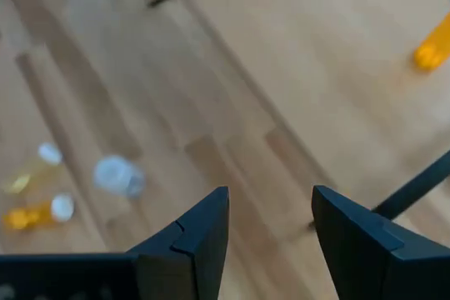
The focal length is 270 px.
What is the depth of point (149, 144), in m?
0.339
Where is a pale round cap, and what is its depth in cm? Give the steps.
Position in the image: (63, 201)
Edges: (62, 194), (62, 221)
Apparent size = 221 - 194 = 27 px
Physical size ~ 3.0 cm
Distance = focal length * physical size / apparent size = 270 * 3.0 / 27 = 30.0 cm
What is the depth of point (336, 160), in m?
0.189
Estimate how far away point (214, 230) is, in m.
0.076
